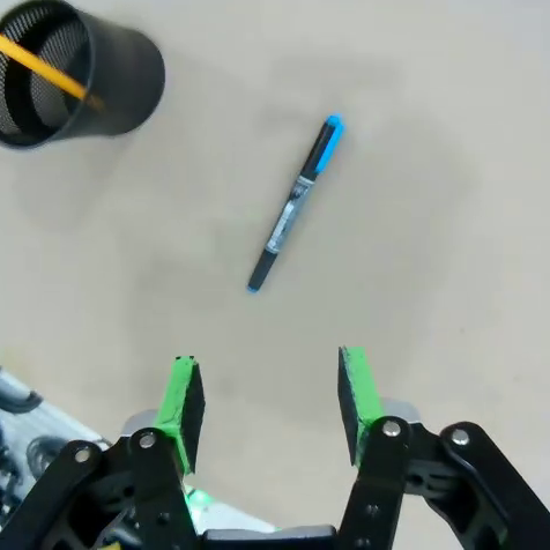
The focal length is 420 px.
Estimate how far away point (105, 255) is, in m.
0.30
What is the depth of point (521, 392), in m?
0.31
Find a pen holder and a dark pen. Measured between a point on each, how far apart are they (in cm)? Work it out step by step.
Pen holder: pixel (25, 111), depth ≈ 20.9 cm
Dark pen: pixel (331, 131), depth ≈ 24.6 cm
Gap in the image plane ≈ 18.5 cm
Depth gap = 24.6 - 20.9 = 3.7 cm
Distance = √(gap in the image plane² + depth gap²) = √(18.5² + 3.7²) = 18.9 cm
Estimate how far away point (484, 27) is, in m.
0.21
